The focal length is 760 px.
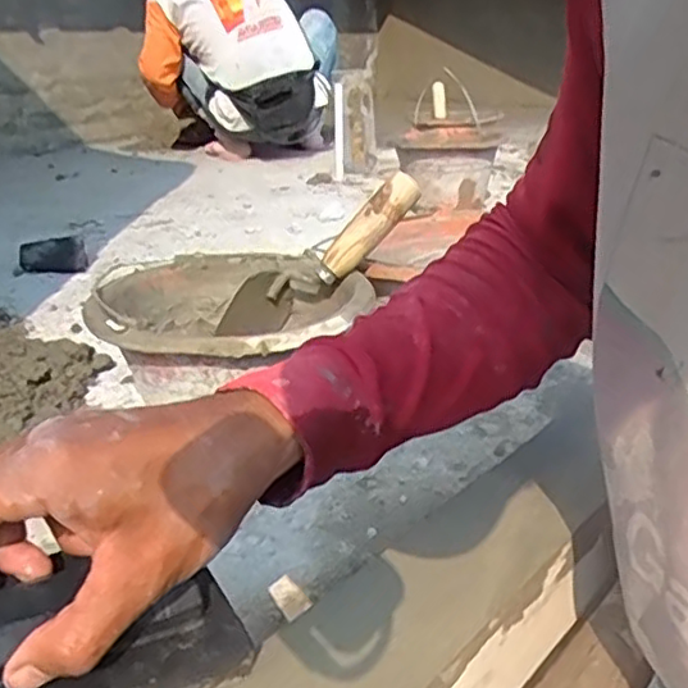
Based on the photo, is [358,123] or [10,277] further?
[358,123]

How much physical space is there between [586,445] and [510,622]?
0.155m

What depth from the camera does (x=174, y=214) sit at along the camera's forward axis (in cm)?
174.0

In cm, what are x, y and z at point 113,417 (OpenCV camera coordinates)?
(-9.1, 2.9, 29.8)

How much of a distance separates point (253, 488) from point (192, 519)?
0.028m

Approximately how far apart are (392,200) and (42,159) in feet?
6.662

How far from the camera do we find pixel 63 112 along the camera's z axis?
2.529 meters

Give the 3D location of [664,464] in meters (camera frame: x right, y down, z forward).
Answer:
(0.129, 0.048, 0.303)

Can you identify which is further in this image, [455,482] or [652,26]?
[455,482]

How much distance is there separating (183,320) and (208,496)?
1.681 ft

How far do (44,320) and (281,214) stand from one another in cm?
70.8

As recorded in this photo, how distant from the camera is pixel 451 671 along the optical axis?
346 mm

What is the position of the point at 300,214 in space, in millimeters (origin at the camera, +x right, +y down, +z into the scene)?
(-99, -293, 1711)

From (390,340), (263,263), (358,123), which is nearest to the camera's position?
(390,340)

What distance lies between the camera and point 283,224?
161.8cm

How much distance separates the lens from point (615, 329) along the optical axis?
0.314 meters

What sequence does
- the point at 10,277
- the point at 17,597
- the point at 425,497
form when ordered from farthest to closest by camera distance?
the point at 10,277, the point at 425,497, the point at 17,597

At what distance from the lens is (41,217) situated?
178.1 cm

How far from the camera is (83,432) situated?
28.8 cm

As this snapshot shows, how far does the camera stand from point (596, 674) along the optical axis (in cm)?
39.9

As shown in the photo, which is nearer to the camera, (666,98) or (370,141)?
(666,98)

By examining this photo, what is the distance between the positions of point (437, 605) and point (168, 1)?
227.9 cm

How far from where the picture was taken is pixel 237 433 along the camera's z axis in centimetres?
30.5
